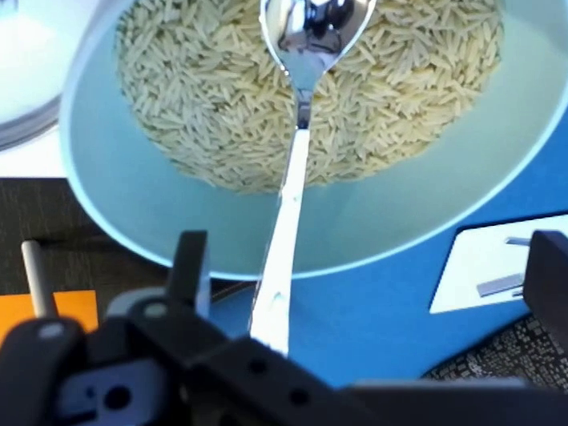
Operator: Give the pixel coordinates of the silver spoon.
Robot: (302, 110)
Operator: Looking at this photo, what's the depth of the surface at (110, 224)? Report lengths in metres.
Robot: Approximately 0.18 metres.
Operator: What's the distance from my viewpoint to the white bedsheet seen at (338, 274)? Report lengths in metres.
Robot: Not found.
